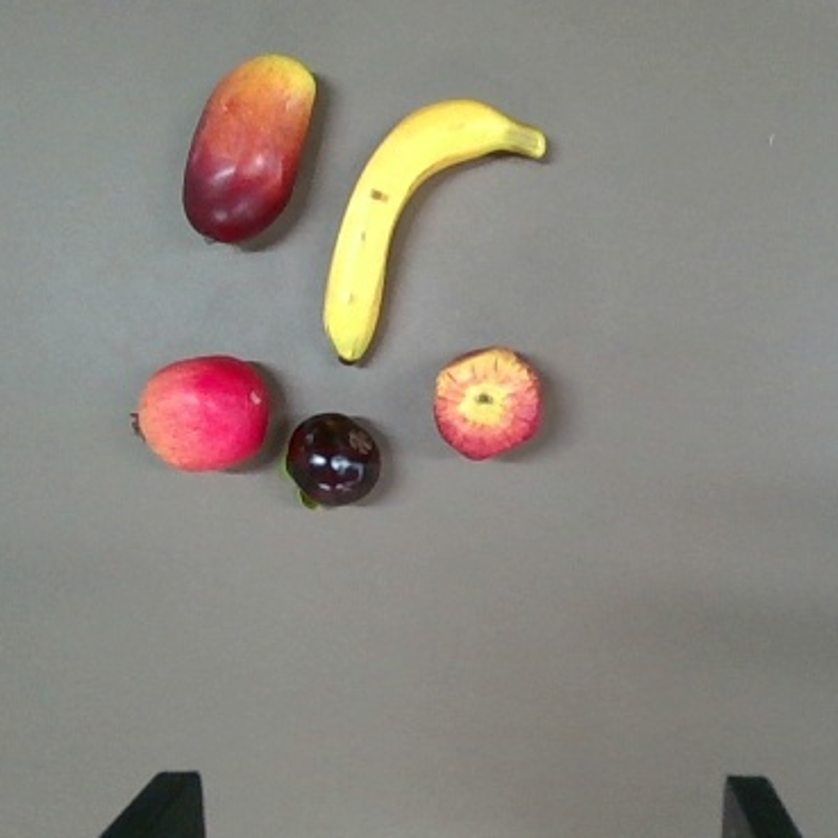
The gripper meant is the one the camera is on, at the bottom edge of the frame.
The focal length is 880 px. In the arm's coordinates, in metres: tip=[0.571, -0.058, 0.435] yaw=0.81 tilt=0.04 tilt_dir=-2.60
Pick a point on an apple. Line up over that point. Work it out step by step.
Apple: at (487, 400)
Spot straight below the gripper: (532, 531)
Gap right in the picture ~ -0.024 m
Gap up in the picture ~ 0.088 m
Picture right, in the arm's axes = (cos(yaw), sin(yaw)) = (cos(0.81), sin(0.81)) = (0.689, 0.724)
Picture up, in the arm's axes = (-sin(yaw), cos(yaw)) = (-0.724, 0.689)
Move = gap right * picture right + gap up * picture up = -0.024 * (0.689, 0.724) + 0.088 * (-0.724, 0.689) = (-0.080, 0.043) m
New position = tip + move = (0.571, -0.058) + (-0.080, 0.043) = (0.491, -0.015) m
Distance to move = sqrt((-0.080)**2 + 0.043**2) = 0.091 m
Lined up already (within 0.02 m)? 0.091 >= 0.02, so no
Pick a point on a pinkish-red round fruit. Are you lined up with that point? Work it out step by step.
Pinkish-red round fruit: at (205, 409)
Spot straight below the gripper: (532, 531)
Gap right in the picture ~ -0.195 m
Gap up in the picture ~ 0.085 m
Picture right, in the arm's axes = (cos(yaw), sin(yaw)) = (cos(0.81), sin(0.81)) = (0.689, 0.724)
Picture up, in the arm's axes = (-sin(yaw), cos(yaw)) = (-0.724, 0.689)
Move = gap right * picture right + gap up * picture up = -0.195 * (0.689, 0.724) + 0.085 * (-0.724, 0.689) = (-0.196, -0.083) m
New position = tip + move = (0.571, -0.058) + (-0.196, -0.083) = (0.375, -0.141) m
Distance to move = sqrt((-0.196)**2 + (-0.083)**2) = 0.213 m
Lined up (within 0.02 m)? 0.213 >= 0.02, so no
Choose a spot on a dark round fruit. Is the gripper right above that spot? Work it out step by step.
Dark round fruit: at (332, 455)
Spot straight below the gripper: (532, 531)
Gap right in the picture ~ -0.121 m
Gap up in the picture ~ 0.056 m
Picture right, in the arm's axes = (cos(yaw), sin(yaw)) = (cos(0.81), sin(0.81)) = (0.689, 0.724)
Picture up, in the arm's axes = (-sin(yaw), cos(yaw)) = (-0.724, 0.689)
Move = gap right * picture right + gap up * picture up = -0.121 * (0.689, 0.724) + 0.056 * (-0.724, 0.689) = (-0.124, -0.049) m
New position = tip + move = (0.571, -0.058) + (-0.124, -0.049) = (0.447, -0.107) m
Distance to move = sqrt((-0.124)**2 + (-0.049)**2) = 0.133 m
Lined up (within 0.02 m)? 0.133 >= 0.02, so no
